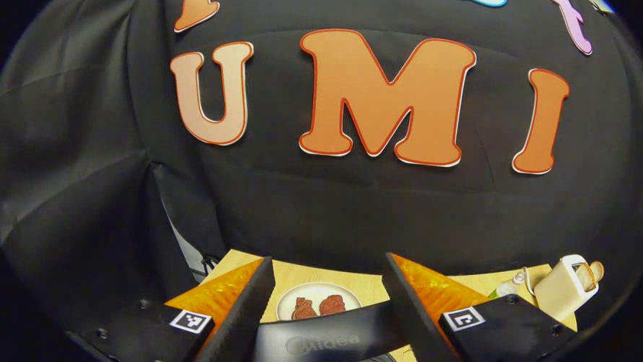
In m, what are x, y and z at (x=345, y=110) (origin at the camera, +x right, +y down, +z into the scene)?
(0.053, -0.171, 0.470)

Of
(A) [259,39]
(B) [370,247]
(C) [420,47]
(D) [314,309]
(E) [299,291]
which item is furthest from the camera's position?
(B) [370,247]

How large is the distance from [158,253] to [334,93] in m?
1.025

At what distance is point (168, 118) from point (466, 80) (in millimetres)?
918

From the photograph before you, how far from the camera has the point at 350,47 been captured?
39.6 centimetres

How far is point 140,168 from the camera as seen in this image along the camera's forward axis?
685 mm

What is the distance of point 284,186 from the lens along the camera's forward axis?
612 mm

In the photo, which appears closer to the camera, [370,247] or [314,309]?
[314,309]

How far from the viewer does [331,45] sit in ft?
1.321

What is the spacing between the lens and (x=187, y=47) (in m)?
0.491

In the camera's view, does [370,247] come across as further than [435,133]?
Yes

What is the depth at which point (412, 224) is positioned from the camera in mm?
564

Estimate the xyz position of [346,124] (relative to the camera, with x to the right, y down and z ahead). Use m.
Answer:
(0.055, -0.140, 0.485)

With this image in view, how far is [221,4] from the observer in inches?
15.74

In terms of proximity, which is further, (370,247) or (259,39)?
(370,247)

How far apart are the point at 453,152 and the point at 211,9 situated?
771 millimetres

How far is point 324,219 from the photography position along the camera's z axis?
627mm

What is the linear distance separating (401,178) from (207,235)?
2.864ft

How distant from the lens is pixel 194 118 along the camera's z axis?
614 millimetres

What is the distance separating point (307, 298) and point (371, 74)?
0.624 m

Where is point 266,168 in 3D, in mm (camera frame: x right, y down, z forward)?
(-149, -38, 602)

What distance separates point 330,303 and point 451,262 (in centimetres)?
39.3

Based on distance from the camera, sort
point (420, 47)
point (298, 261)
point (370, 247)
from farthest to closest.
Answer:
1. point (298, 261)
2. point (370, 247)
3. point (420, 47)
